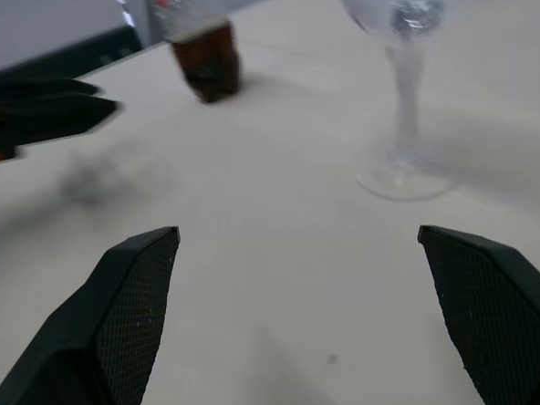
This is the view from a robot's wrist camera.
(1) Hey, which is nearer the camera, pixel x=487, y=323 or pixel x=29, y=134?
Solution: Pixel x=487, y=323
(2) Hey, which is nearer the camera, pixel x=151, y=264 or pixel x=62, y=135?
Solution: Pixel x=151, y=264
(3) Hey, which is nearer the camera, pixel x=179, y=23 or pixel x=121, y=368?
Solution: Pixel x=121, y=368
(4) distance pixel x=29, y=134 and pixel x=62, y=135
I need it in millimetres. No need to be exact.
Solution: Roughly 25mm
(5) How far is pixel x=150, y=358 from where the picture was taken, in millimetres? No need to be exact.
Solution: Roughly 77mm
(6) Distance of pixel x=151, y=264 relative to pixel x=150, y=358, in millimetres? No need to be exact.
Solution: Roughly 20mm
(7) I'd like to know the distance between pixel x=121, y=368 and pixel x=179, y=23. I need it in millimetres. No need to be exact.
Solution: Roughly 346mm
